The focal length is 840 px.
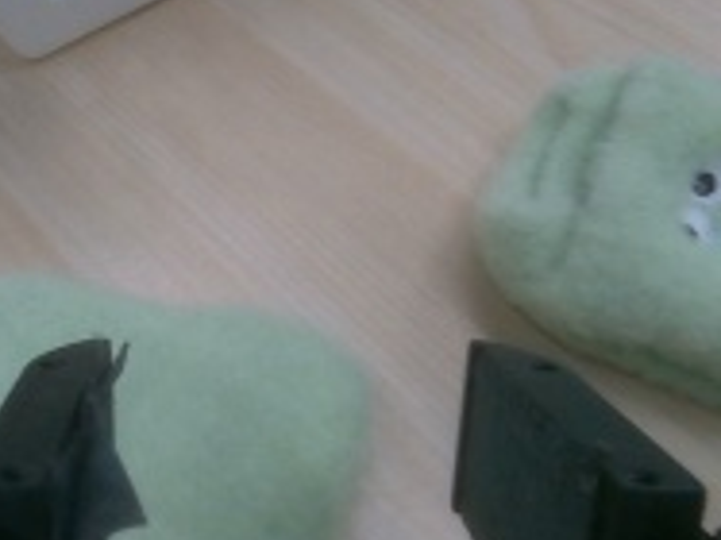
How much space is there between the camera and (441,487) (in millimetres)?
157

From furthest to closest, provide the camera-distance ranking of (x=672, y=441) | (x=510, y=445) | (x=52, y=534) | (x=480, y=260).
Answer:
1. (x=480, y=260)
2. (x=672, y=441)
3. (x=510, y=445)
4. (x=52, y=534)

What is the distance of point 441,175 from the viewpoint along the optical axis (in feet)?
0.672

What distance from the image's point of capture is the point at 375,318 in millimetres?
179

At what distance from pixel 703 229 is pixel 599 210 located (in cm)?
2.5

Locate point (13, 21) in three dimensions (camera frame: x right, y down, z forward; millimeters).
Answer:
(-86, -62, 203)

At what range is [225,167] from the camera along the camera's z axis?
0.200 metres

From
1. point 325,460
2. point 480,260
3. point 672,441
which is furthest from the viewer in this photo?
point 480,260

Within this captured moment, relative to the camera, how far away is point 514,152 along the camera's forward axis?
7.66 inches

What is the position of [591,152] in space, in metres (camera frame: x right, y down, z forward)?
(0.045, -0.023, 0.183)

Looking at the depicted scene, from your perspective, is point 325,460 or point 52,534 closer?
point 52,534

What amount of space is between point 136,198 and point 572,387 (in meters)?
0.128

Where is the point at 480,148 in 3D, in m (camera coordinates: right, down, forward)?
(0.027, -0.028, 0.211)

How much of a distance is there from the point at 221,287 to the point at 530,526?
0.106 meters

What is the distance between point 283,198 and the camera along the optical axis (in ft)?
0.643

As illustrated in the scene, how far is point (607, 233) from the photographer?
168 mm

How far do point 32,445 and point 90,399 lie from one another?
1.3 cm

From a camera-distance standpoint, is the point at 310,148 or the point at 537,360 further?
the point at 310,148

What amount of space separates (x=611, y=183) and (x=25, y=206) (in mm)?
125

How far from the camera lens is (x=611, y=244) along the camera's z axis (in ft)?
0.546

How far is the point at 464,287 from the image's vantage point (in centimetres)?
18.6

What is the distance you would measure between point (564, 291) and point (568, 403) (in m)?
0.080
